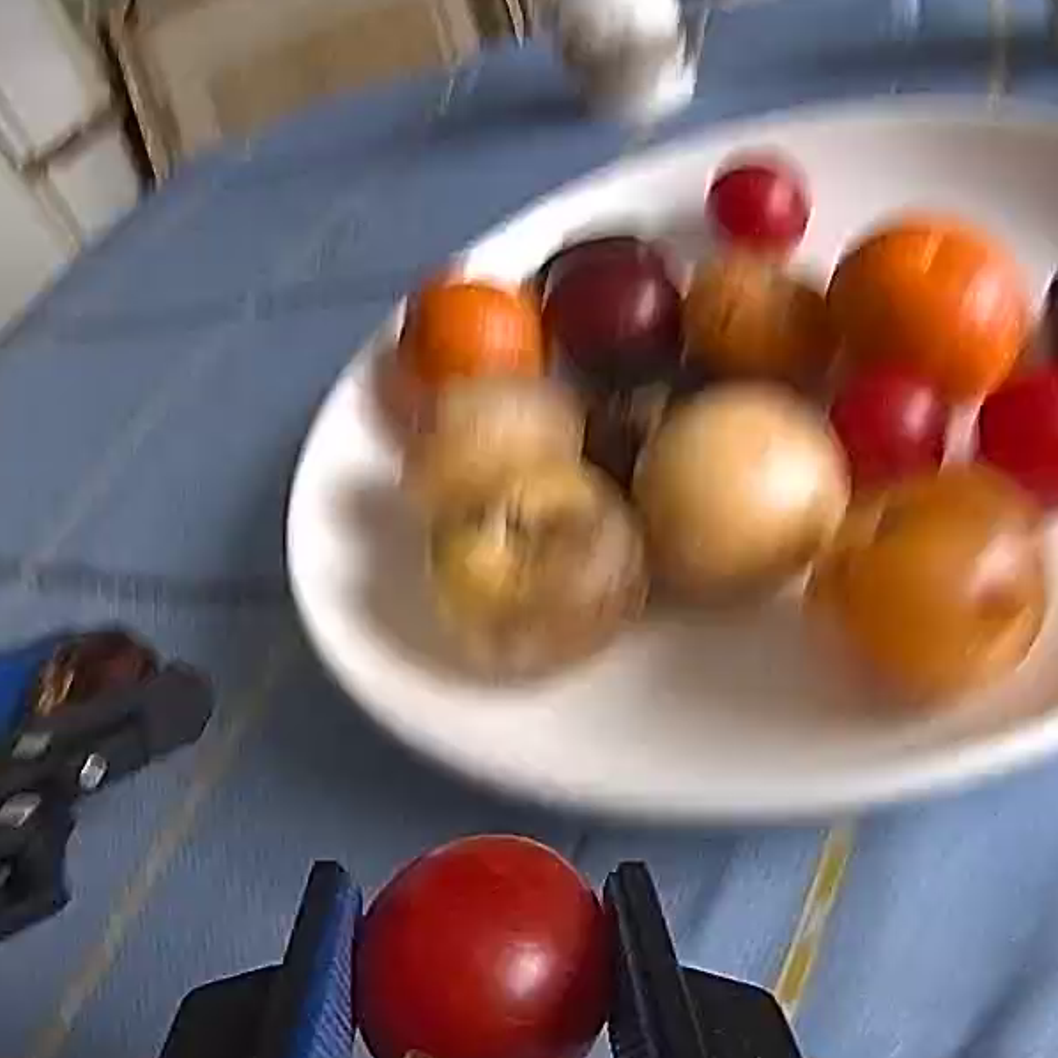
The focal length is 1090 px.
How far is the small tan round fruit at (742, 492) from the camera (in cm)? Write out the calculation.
True span ≈ 4.5 cm
Endpoints: (720, 384), (764, 595)
Span in pixels = sqrt((764 - 720)^2 + (595 - 384)^2) = 216 px
Distance from the camera = focal length * true span / span in pixels = 1090 * 4.5 / 216 = 22.7 cm
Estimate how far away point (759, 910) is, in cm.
18.9
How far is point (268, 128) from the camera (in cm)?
69.0
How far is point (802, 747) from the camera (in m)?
0.19
